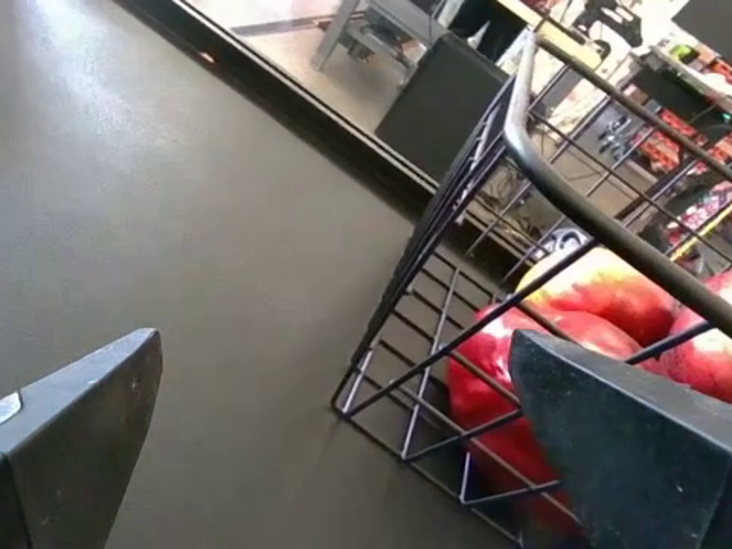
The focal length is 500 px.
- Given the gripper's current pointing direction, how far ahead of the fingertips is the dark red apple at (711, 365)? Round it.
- 2in.
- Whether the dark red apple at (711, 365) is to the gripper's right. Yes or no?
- Yes.
